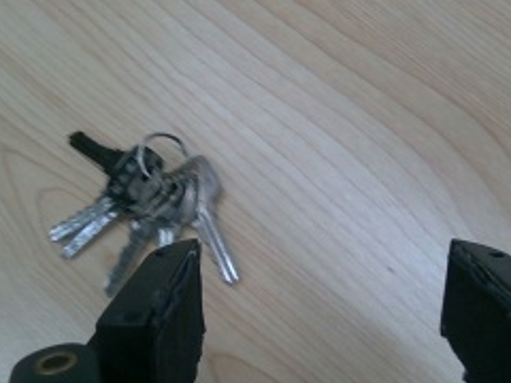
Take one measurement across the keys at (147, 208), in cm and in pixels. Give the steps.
True span ≈ 6.1 cm
Edges: (69, 217), (217, 201)
Apparent span = √((217 - 69)² + (217 - 201)²) = 149 px
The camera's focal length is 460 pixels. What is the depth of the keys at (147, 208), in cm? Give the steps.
Depth = focal length · true span / apparent span = 460 · 6.1 / 149 = 18.8 cm
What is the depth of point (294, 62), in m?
0.190
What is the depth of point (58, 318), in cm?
17.5
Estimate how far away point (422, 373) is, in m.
0.156
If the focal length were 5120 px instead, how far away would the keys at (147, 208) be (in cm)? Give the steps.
Depth = focal length · true span / apparent span = 5120 · 6.1 / 149 = 209.6 cm
